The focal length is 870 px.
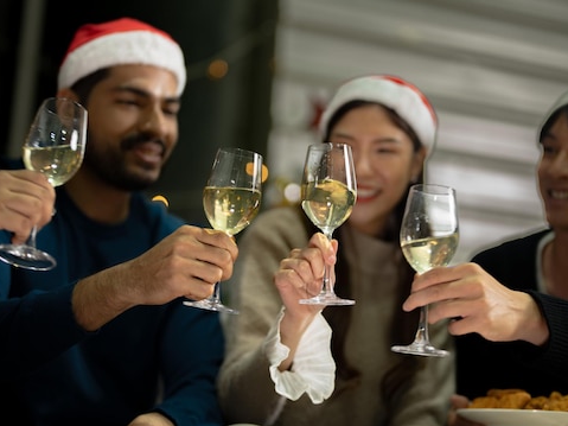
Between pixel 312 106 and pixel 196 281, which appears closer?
pixel 196 281

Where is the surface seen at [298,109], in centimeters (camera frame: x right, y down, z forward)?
(7, -47, 400)

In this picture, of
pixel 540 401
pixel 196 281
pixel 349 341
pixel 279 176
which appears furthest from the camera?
pixel 279 176

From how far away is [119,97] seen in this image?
7.18ft

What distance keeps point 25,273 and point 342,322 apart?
2.42ft

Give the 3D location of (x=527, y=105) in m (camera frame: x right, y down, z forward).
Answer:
(1.24, -0.55, 4.43)

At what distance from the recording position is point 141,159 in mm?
2137

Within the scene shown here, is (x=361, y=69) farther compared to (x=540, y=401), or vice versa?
(x=361, y=69)

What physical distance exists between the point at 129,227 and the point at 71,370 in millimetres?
398

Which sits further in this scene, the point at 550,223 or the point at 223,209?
the point at 550,223

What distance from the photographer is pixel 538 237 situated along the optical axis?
2298mm

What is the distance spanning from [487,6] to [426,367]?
2851 millimetres

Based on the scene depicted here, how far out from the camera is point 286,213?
2219 mm

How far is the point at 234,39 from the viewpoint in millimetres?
3527

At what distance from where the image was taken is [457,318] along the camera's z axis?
2198 millimetres

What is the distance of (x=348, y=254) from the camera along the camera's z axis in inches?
86.3

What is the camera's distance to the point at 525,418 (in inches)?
66.7

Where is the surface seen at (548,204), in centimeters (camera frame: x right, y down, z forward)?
(68, -2, 225)

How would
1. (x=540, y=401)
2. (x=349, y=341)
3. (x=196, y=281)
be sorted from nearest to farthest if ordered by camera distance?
(x=196, y=281), (x=540, y=401), (x=349, y=341)

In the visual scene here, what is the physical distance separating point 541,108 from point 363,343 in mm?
2740

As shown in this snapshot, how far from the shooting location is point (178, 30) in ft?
11.0

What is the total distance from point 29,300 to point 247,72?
2.14 metres

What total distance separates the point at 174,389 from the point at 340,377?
39cm
